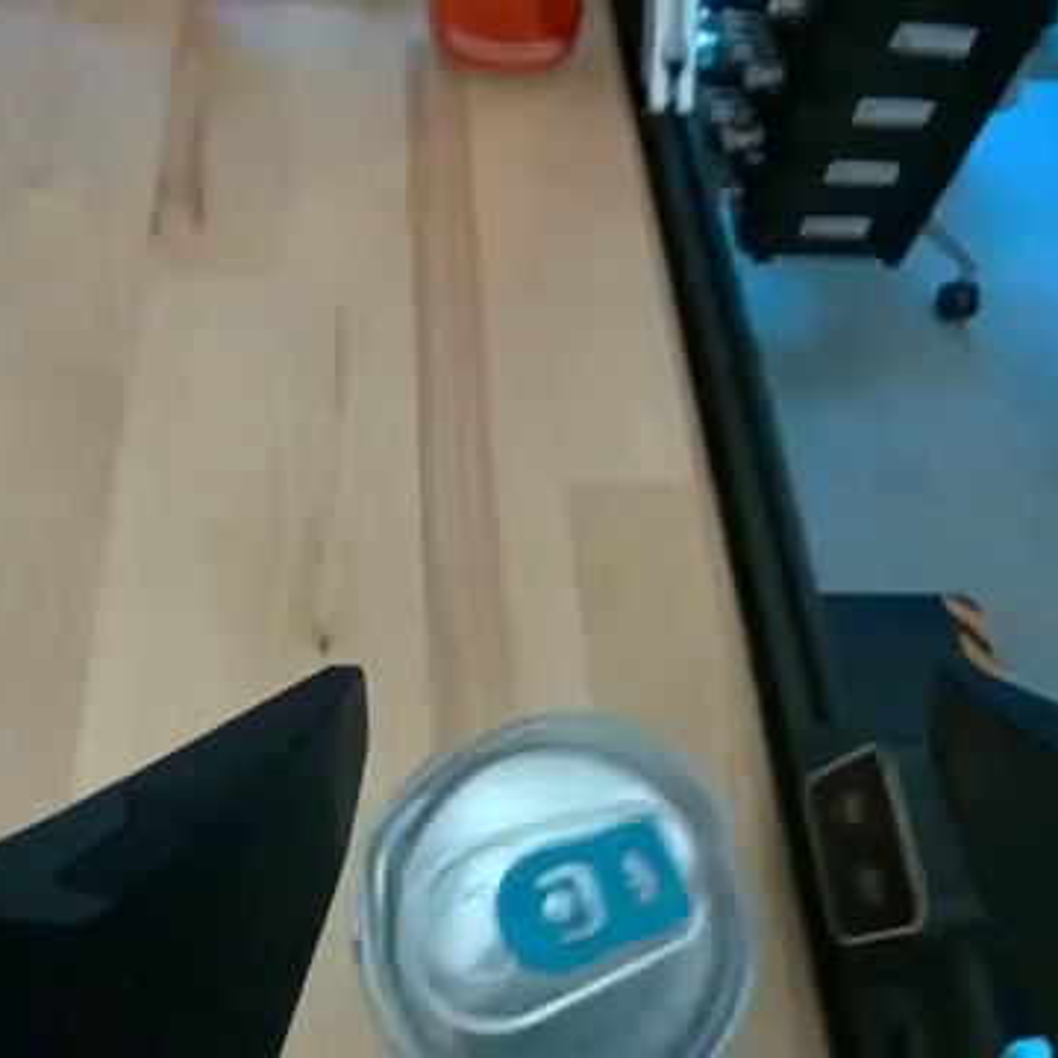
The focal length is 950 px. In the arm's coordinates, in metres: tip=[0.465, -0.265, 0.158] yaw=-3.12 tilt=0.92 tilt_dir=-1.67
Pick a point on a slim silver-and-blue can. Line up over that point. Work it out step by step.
Slim silver-and-blue can: at (548, 889)
Where the gripper would land: (601, 775)
Error right in the image ≈ -0.007 m
Error up in the image ≈ -0.015 m
Image right, in the arm's axes = (cos(yaw), sin(yaw)) = (cos(-3.12), sin(-3.12)) = (-1.000, -0.022)
Image up, in the arm's axes = (-sin(yaw), cos(yaw)) = (0.022, -1.000)
Move = error right · image right + error up · image up = -0.007 · (-1.000, -0.022) + (-0.015) · (0.022, -1.000) = (0.007, 0.015) m
Target = tip + move = (0.465, -0.265) + (0.007, 0.015) = (0.472, -0.250) m
Length of the move = √(0.007² + 0.015²) = 0.017 m
Lined up already (within 0.02 m)? 0.017 < 0.02, so yes
